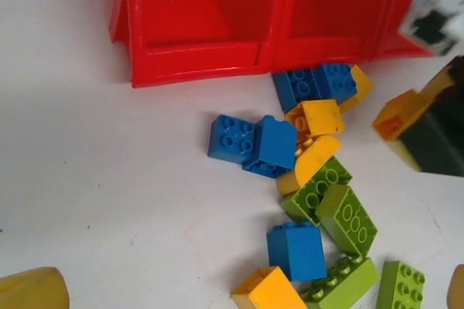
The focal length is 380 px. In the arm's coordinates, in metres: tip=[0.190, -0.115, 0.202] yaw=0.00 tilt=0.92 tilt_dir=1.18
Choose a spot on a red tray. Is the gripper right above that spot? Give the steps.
Red tray: at (193, 58)
Going straight down, the gripper lands at: (129, 293)
Offset right in the picture ≈ 0.023 m
Offset up in the picture ≈ 0.163 m
Picture right, in the arm's axes = (cos(yaw), sin(yaw)) = (cos(0.00), sin(0.00)) = (1.000, 0.000)
Picture up, in the arm's axes = (-sin(yaw), cos(yaw)) = (0.000, 1.000)
Move = offset right · picture right + offset up · picture up = 0.023 · (1.000, 0.000) + 0.163 · (0.000, 1.000) = (0.023, 0.163) m
New position = tip + move = (0.190, -0.115) + (0.023, 0.163) = (0.213, 0.048) m
Distance to move = √(0.023² + 0.163²) = 0.165 m
Lined up (within 0.02 m)? 0.165 ≥ 0.02, so no
